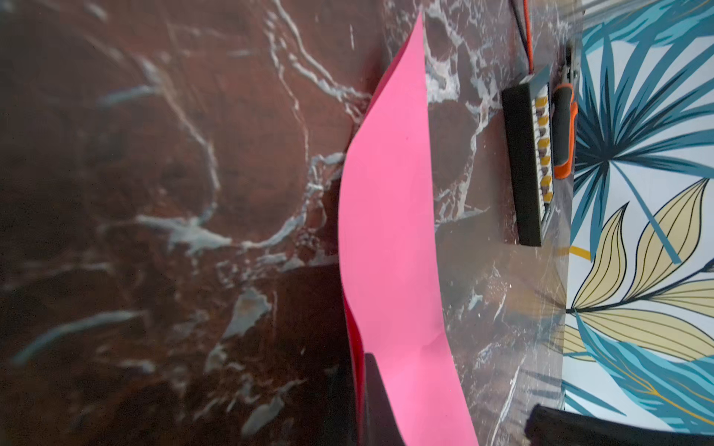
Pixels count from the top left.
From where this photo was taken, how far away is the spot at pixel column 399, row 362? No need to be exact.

It's 5 inches away.

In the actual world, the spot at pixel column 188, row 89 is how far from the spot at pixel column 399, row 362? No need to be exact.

Roughly 5 inches in a straight line.

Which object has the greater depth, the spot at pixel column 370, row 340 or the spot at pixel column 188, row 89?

The spot at pixel column 370, row 340, I'd say.

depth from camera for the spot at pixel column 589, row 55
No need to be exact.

The camera is 20 inches from the spot at pixel column 589, row 55.

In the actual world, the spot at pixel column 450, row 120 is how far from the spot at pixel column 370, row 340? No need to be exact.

About 5 inches, straight-line.

